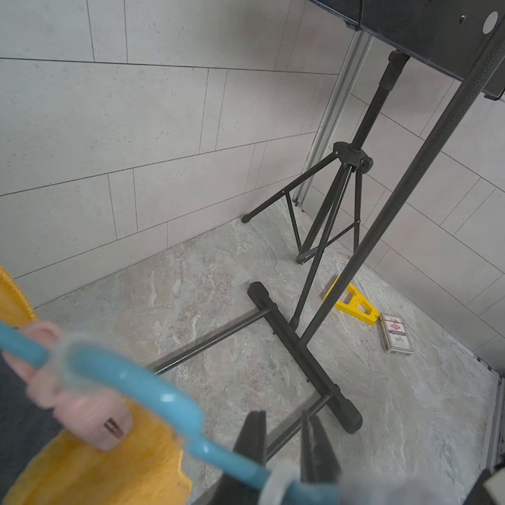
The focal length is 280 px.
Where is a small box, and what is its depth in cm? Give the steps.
Position in the image: (393, 327)
Endpoints: (391, 315), (399, 354)
Apparent size = sqrt((399 - 391)**2 + (354 - 315)**2) = 40 px
True size ~ 8.7 cm
Depth = focal length * true size / apparent size = 280 * 8.7 / 40 = 60.9 cm
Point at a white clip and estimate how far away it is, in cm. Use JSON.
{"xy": [283, 476], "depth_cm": 6.5}
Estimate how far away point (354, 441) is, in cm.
47.0
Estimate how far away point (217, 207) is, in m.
0.641
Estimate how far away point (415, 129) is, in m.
0.654
